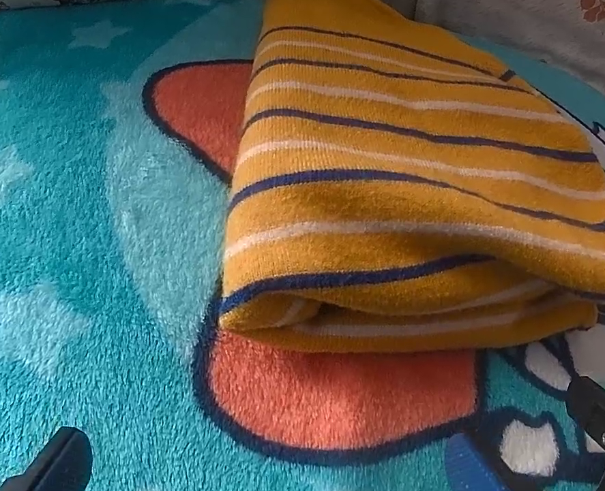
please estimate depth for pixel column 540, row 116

7.6 inches

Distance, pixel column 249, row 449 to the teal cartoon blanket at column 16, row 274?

5.9 inches

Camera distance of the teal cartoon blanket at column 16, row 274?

7.1 inches

